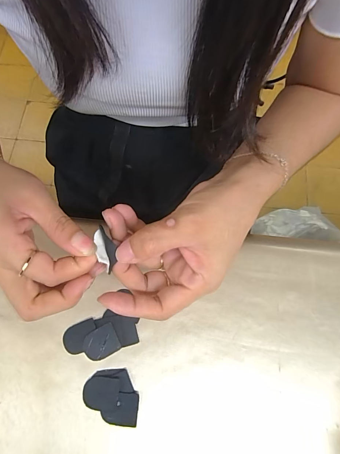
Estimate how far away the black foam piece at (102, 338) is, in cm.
27.6
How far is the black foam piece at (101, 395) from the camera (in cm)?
26.3
